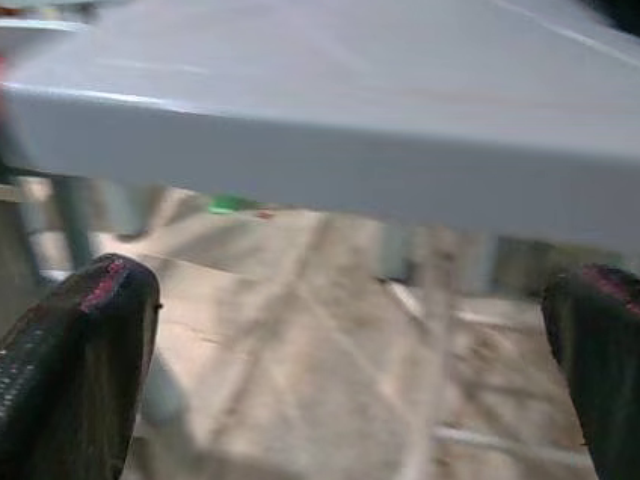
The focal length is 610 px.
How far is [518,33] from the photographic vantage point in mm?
285

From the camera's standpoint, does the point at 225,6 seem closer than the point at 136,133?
No

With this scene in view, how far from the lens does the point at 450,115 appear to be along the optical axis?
0.23 m

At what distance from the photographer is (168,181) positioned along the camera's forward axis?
0.27 meters

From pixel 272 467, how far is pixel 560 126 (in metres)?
0.82

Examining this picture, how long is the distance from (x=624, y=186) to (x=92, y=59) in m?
0.23

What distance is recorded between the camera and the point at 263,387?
104.7cm

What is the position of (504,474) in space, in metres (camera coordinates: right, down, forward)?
(0.275, 0.350, 0.902)

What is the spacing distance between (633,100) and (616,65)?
0.108 feet

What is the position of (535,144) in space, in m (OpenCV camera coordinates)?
(0.076, -0.034, 0.216)

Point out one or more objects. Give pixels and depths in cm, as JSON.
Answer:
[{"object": "table", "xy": [397, 115], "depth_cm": 22.8}]

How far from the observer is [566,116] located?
0.22m

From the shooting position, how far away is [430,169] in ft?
0.76

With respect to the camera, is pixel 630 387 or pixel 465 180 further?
pixel 465 180

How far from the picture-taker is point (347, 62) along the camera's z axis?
0.27 metres

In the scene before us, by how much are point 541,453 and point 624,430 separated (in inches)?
31.71

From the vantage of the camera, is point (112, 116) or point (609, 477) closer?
point (609, 477)

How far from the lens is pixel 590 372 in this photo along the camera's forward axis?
8.8 centimetres
